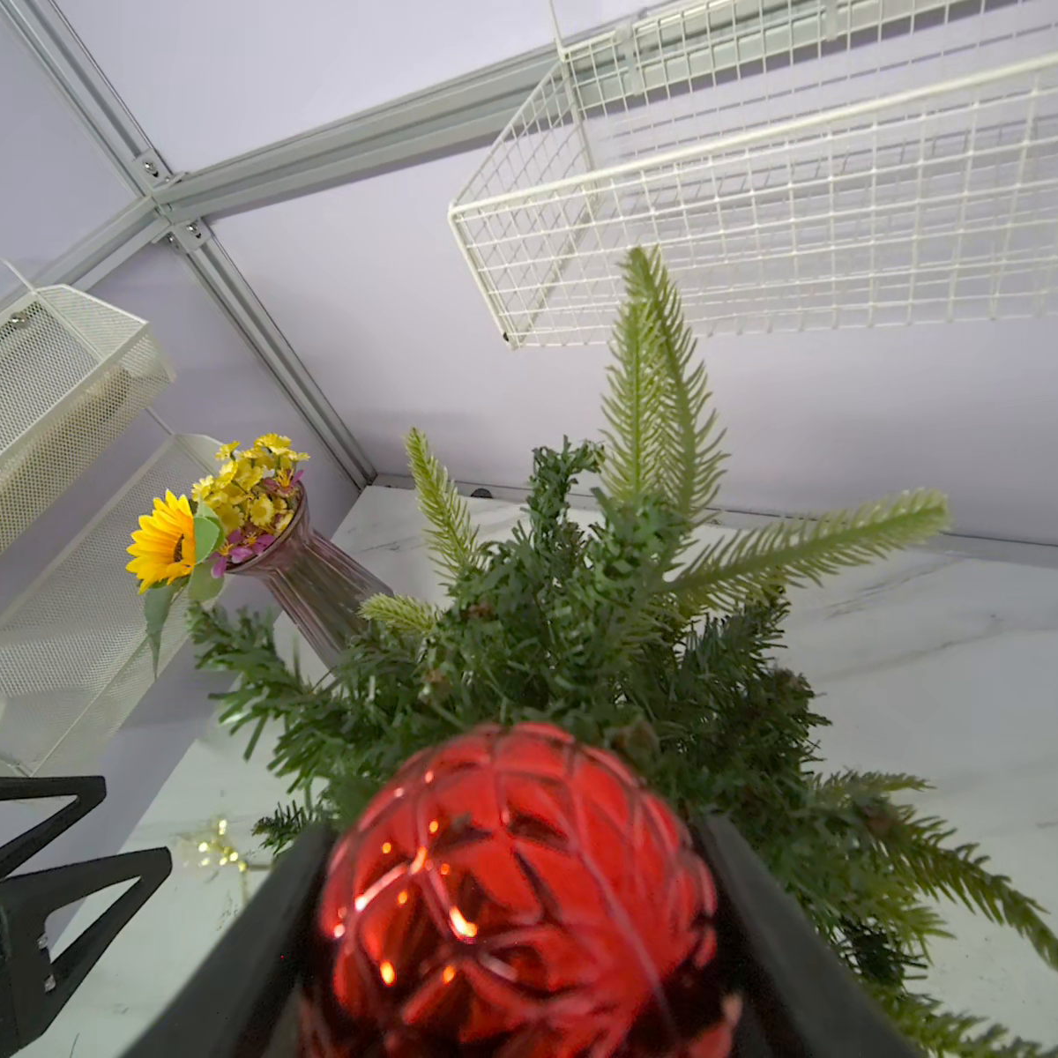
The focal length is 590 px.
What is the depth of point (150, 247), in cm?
63.0
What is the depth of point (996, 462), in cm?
45.5
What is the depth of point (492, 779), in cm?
7.5
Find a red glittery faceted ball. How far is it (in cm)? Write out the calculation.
Pixel: (517, 897)
Edge pixels: (323, 890), (714, 890)
Span in pixels = 714 - 323 = 391 px
Actual span ≈ 4.8 cm
Depth = focal length * actual span / span in pixels = 590 * 4.8 / 391 = 7.2 cm
